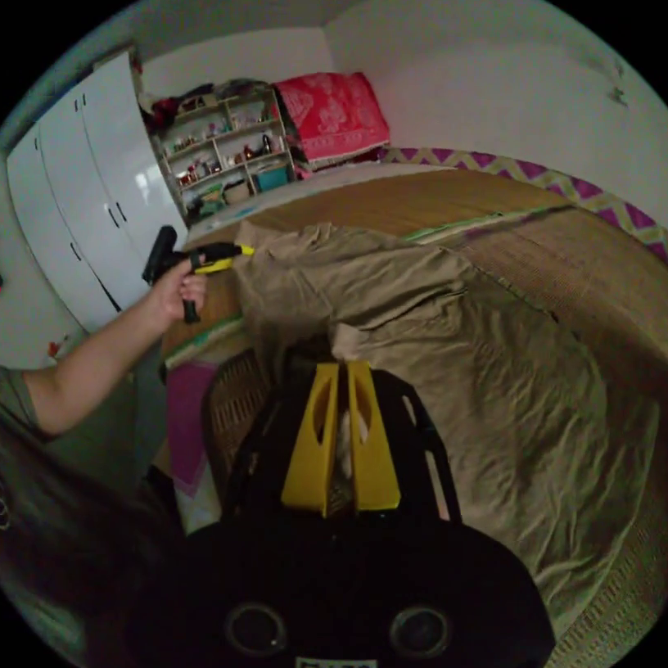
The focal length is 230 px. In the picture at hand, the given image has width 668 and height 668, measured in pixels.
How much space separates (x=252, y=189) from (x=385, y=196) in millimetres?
1991

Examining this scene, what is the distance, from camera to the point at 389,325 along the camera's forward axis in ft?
1.05

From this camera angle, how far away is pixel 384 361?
283 mm

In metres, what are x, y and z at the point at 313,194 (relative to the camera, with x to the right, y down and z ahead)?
(-0.131, -0.839, 1.271)

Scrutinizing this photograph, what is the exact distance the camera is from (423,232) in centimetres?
56.0

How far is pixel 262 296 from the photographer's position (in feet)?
1.41

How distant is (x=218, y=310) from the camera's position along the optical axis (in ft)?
1.59

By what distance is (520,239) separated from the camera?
18.85 inches

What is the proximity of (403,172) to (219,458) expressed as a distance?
6.264 feet

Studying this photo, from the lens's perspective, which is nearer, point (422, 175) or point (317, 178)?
point (422, 175)

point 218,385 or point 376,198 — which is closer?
point 218,385

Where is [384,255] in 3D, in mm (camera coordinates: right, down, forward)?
(91, -148, 414)

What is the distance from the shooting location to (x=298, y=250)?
1.739 ft

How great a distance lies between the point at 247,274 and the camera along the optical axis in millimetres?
480

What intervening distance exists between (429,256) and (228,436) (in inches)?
17.24

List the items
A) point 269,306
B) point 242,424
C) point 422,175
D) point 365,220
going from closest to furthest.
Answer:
1. point 242,424
2. point 269,306
3. point 365,220
4. point 422,175

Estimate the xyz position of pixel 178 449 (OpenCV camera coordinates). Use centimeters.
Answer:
(-25.0, 17.2, 29.1)

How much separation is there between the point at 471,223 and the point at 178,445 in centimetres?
86.7

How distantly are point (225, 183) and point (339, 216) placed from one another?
7.206ft

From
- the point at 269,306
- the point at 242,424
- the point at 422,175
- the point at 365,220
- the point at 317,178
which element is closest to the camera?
the point at 242,424

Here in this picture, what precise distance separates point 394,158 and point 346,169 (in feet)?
1.83

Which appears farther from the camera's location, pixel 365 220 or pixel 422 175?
pixel 422 175

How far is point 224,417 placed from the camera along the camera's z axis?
297mm
